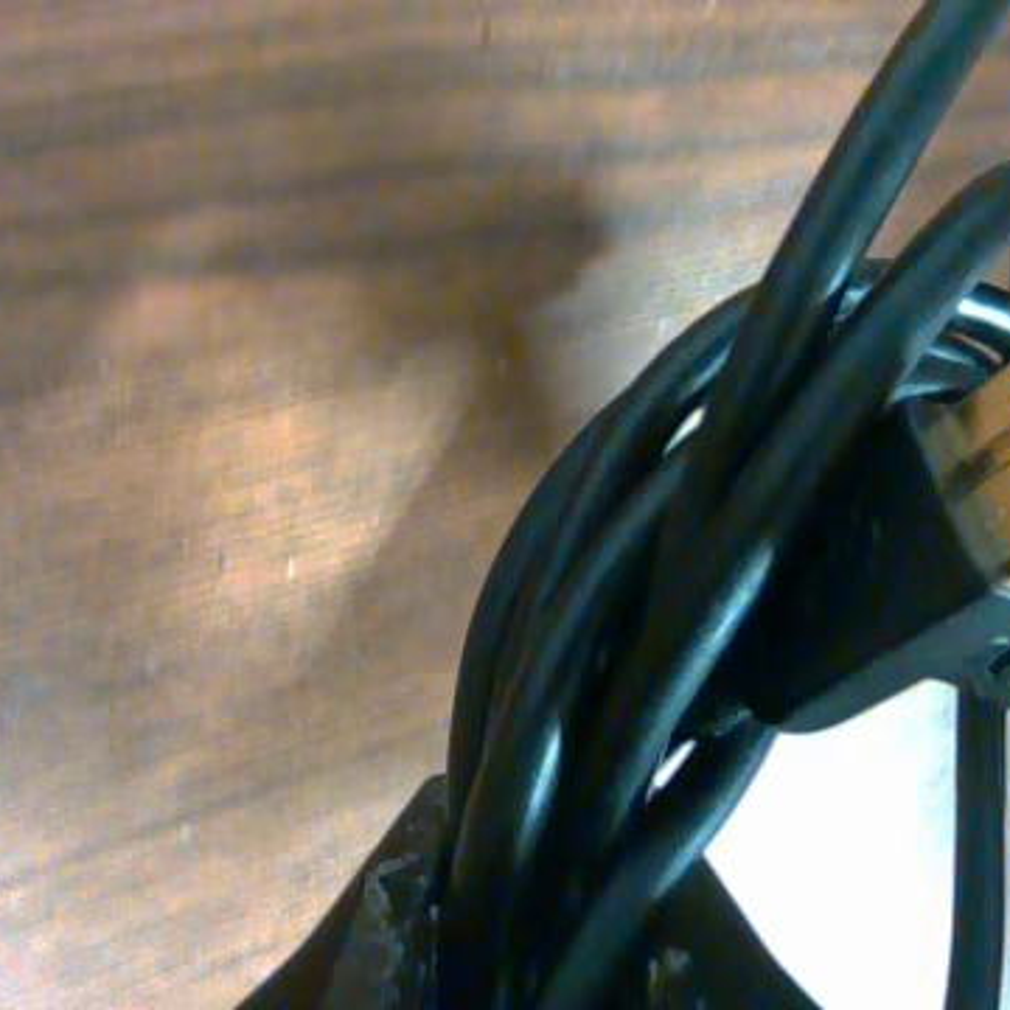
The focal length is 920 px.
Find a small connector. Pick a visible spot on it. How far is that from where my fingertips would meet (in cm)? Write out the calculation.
Where the fingertips would meet: pixel (551, 830), depth ~ 9.5 cm
Small connector: pixel (960, 506), depth ~ 7.4 cm
Ahead = object depth - fingertip depth = 7.4 - 9.5 = -2.1 cm
Right of the fingertips ~ 3.4 cm
Down from the fingertips ~ -3.4 cm
Straight-line distance = sqrt(ahead**2 + right**2 + down**2) = sqrt((-2.1)**2 + 3.4**2 + (-3.4)**2) = 5.2 cm
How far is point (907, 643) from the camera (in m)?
0.07
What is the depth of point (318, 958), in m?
0.06
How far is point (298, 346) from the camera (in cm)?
12.8
